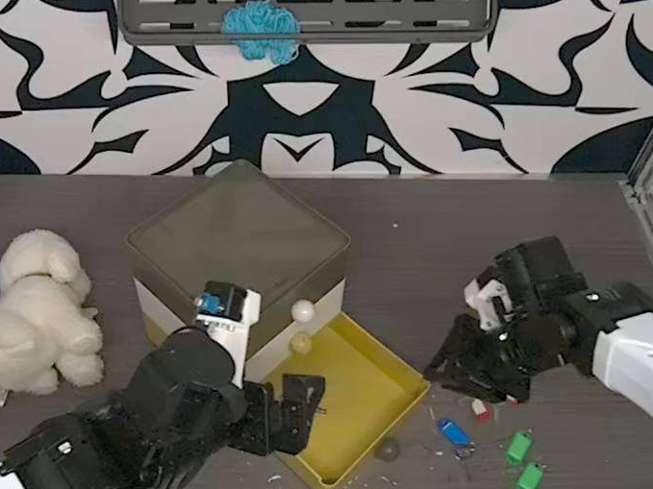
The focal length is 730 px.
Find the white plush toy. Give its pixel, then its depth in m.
(43, 321), 0.924 m
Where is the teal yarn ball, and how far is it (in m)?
(256, 15), 0.927 m
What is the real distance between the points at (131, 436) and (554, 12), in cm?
86.7
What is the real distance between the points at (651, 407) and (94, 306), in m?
0.741
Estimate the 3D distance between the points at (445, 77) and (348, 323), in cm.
43.3
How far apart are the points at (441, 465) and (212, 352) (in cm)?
48.9
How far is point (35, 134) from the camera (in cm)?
119.4
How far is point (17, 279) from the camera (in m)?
0.980
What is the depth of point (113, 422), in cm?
54.0
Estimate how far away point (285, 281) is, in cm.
83.6
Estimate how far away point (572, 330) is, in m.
0.620
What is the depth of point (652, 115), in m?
1.176
